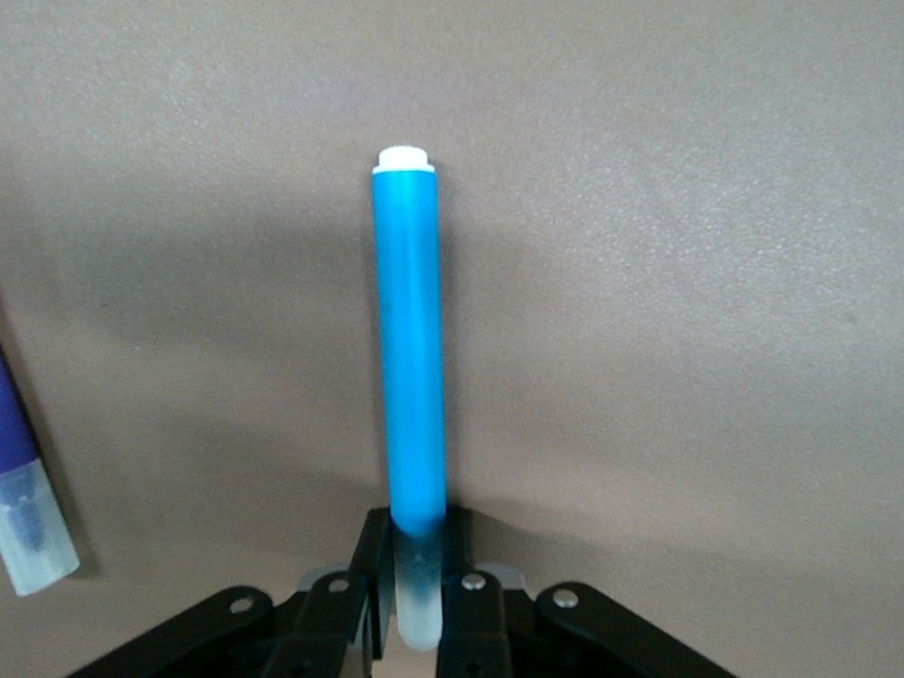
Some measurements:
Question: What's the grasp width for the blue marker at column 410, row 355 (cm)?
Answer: roughly 1.5 centimetres

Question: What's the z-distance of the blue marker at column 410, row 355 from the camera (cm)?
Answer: roughly 13.3 centimetres

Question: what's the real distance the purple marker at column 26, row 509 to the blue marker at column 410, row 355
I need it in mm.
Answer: roughly 121 millimetres

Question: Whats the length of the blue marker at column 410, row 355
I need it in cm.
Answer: roughly 9.7 centimetres

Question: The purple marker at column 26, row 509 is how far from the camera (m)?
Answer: roughly 0.154 metres

